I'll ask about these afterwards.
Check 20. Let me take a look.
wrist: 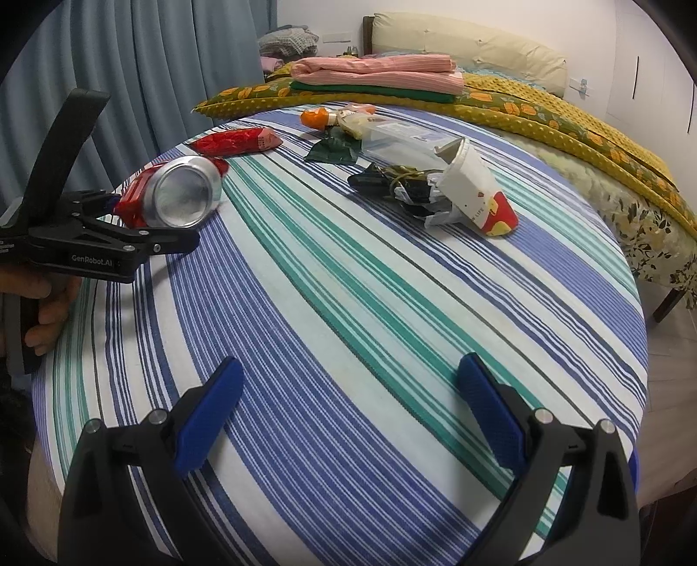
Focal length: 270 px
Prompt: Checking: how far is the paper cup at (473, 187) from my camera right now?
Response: 154mm

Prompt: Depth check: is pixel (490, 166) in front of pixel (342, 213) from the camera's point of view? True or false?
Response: false

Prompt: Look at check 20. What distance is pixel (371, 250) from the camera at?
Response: 163mm

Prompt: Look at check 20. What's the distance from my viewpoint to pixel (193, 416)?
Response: 69mm

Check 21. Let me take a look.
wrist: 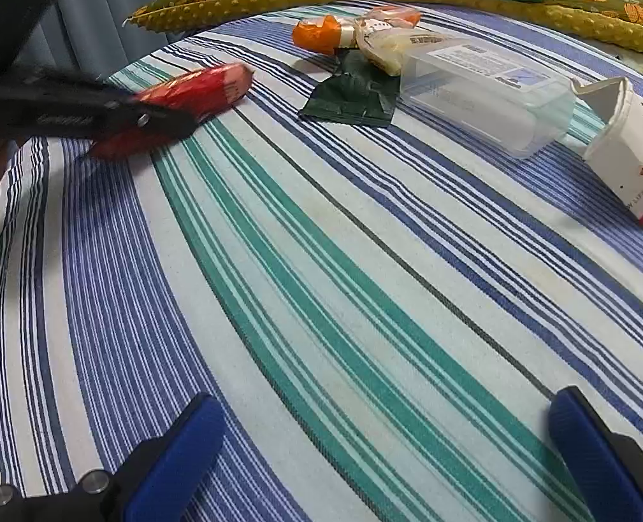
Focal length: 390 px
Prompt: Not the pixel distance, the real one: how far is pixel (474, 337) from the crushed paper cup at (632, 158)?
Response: 104mm

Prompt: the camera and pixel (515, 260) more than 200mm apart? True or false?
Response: false

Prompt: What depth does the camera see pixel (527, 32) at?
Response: 310mm

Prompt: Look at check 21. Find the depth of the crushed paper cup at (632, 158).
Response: 120mm

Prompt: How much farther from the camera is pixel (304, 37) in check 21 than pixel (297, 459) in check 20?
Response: 161mm

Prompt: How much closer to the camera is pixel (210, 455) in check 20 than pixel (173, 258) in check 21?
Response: 74mm

